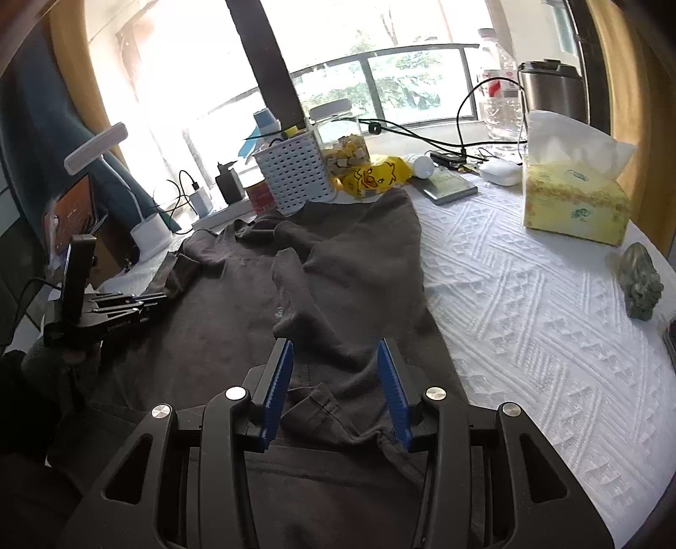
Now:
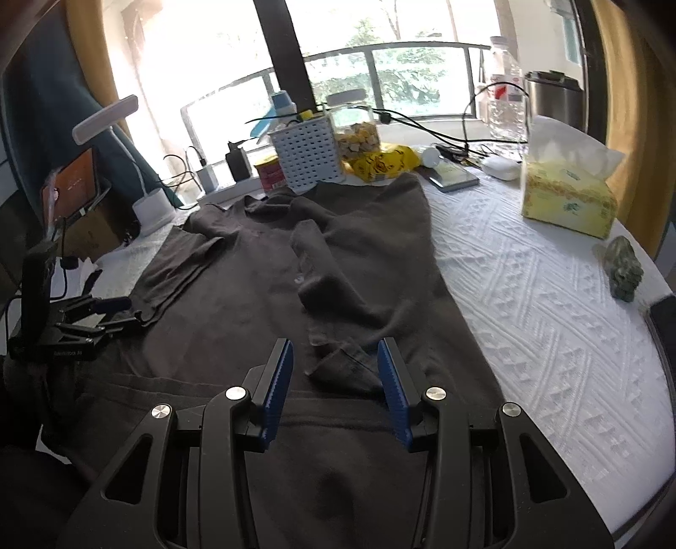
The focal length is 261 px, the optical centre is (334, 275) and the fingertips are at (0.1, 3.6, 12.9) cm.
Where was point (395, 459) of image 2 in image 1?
[363, 515]
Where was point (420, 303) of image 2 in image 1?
[402, 342]
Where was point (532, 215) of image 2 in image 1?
[536, 225]
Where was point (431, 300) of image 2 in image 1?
[413, 339]
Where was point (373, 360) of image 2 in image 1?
[344, 408]
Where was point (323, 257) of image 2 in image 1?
[300, 292]
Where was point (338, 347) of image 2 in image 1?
[309, 394]
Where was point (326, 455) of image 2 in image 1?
[292, 506]
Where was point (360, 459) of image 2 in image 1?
[327, 513]
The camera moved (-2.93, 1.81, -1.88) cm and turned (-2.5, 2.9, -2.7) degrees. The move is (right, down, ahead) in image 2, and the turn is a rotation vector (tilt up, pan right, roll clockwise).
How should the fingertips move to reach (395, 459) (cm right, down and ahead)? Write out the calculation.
In image 1: (363, 515)
Lens distortion: too large to triangulate
Estimated depth ~ 11.3 cm
Right of the camera ~ 3.3 cm
Down from the camera ~ 9.9 cm
From the fingertips = (right, down, depth) - fingertips = (3.3, 9.9, 11.3) - (0.1, 3.6, 12.9) = (3.2, 6.3, -1.6) cm
Between the fingers? no
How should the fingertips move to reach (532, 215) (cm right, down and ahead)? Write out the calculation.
In image 1: (536, 225)
Lens distortion: too large to triangulate
Estimated depth ~ 21.6 cm
Right of the camera ~ 21.3 cm
Down from the camera ~ -6.5 cm
From the fingertips = (right, down, depth) - fingertips = (21.3, -6.5, 21.6) - (0.1, 3.6, 12.9) = (21.2, -10.1, 8.7) cm
Between the fingers? no
